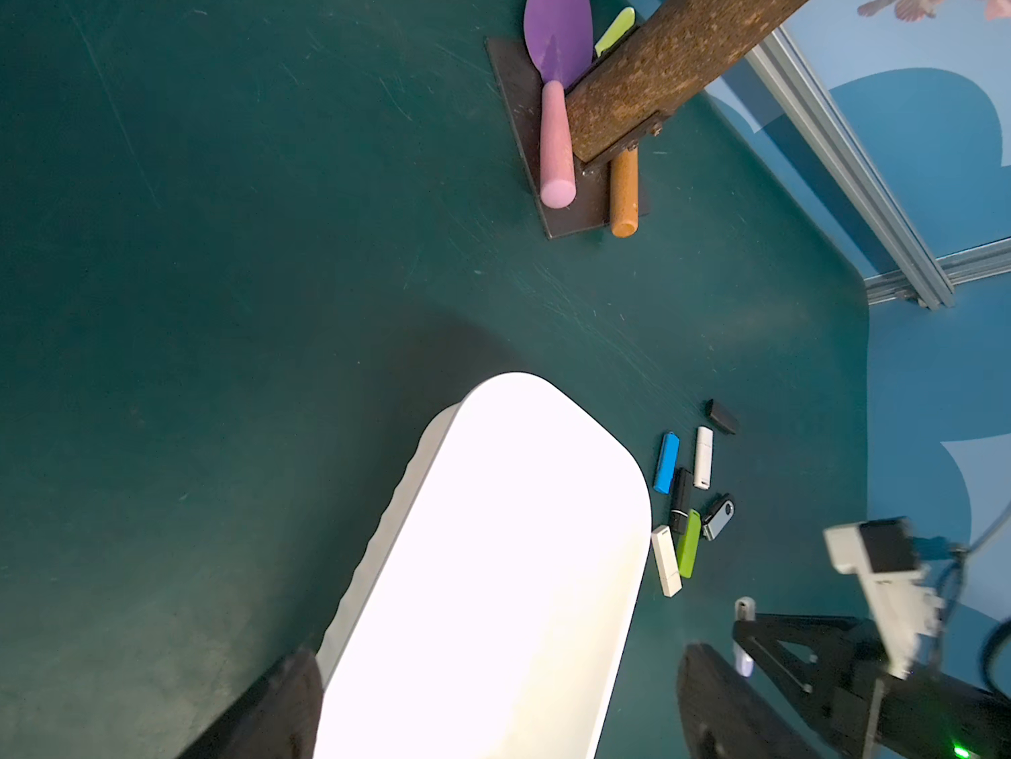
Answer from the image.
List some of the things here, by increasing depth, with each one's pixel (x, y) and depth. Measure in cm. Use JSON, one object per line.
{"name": "orange handled garden tool", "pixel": [623, 170], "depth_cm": 37.0}
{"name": "white usb flash drive", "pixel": [664, 554], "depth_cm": 39.3}
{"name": "blue usb flash drive", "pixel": [668, 453], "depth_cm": 40.7}
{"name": "green usb flash drive", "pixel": [687, 547], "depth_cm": 41.2}
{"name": "white usb flash drive", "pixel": [704, 438], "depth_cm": 44.2}

